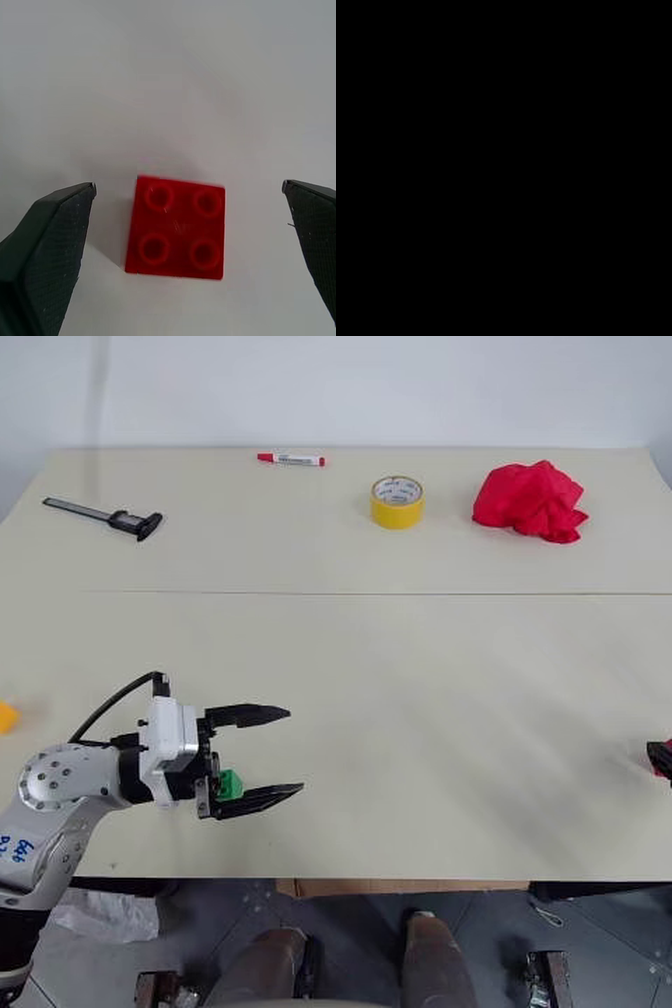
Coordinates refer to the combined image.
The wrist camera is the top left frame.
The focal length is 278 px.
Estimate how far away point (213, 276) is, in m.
0.093
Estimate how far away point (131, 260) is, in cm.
9.0
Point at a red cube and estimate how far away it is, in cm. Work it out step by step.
Position in the image: (177, 226)
Edges: (173, 276), (181, 180)
Size in the image = sqrt((181 - 173)^2 + (276 - 180)^2) = 96 px
True size ≈ 3.3 cm
Distance from the camera = focal length * true size / size in the image = 278 * 3.3 / 96 = 9.6 cm
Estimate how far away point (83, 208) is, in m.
0.090
